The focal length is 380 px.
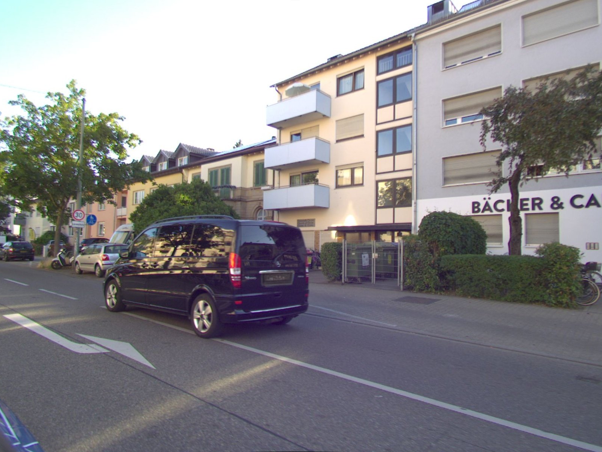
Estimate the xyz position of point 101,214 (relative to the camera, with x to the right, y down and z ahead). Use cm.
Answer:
(-2369, -130, 4437)

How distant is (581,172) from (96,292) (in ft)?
58.5

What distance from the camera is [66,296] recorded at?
400 inches

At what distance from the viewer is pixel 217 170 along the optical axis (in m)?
29.1

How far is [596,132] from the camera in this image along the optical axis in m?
7.78

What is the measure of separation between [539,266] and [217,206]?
54.7 ft

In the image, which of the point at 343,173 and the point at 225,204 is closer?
the point at 343,173

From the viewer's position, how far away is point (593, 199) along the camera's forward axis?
1442 cm

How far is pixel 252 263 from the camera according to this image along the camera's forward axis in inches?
198

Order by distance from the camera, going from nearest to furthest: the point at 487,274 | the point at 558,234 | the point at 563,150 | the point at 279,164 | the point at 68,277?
the point at 563,150, the point at 487,274, the point at 558,234, the point at 68,277, the point at 279,164

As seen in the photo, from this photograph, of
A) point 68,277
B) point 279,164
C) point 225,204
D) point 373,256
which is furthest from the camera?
point 225,204

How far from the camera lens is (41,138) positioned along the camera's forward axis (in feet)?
67.3

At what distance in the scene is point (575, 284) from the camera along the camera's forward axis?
901 centimetres

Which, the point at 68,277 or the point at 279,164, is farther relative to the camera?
the point at 279,164

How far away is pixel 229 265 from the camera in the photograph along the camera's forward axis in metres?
5.35

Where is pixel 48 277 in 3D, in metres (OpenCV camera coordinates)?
(-11.22, 2.22, 16.59)

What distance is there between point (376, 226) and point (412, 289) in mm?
7879

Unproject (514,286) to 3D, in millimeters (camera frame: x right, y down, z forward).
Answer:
(5494, 1496, 9692)

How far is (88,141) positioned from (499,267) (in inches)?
807

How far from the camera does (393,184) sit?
2006 centimetres

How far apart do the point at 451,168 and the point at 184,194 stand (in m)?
14.3

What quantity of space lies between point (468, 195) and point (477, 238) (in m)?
4.77

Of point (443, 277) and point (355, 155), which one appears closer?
point (443, 277)
